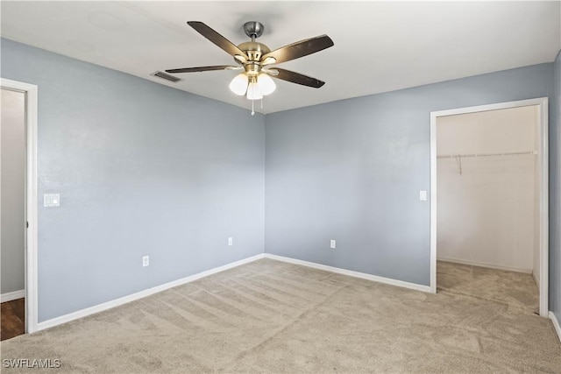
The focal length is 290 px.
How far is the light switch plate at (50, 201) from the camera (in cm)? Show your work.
Edge pixels: (42, 200), (60, 200)
Physical span ≈ 15.6 cm
Span in pixels = 60 - 42 = 18 px
Depth = focal length · physical span / span in pixels = 290 · 15.6 / 18 = 251.3 cm
